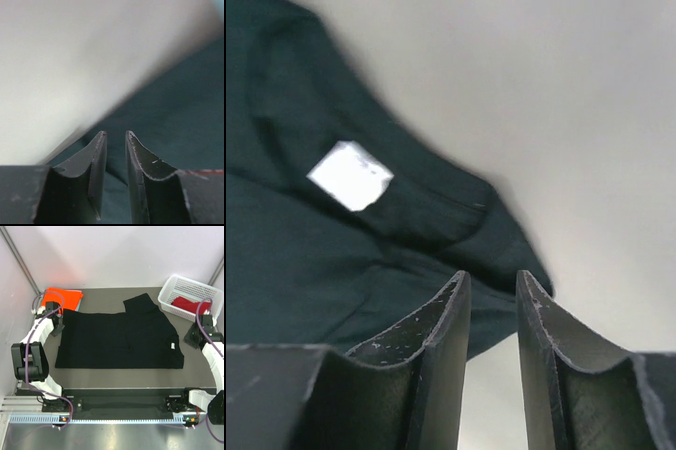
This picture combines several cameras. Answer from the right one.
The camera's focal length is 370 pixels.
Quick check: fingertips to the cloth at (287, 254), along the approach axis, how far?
Ignoring sideways offset, the cloth at (287, 254) is ahead of the fingertips along the gripper's axis by 2.3 in.
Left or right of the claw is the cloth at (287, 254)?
To bring the tool in line with the cloth at (287, 254), nudge it left.
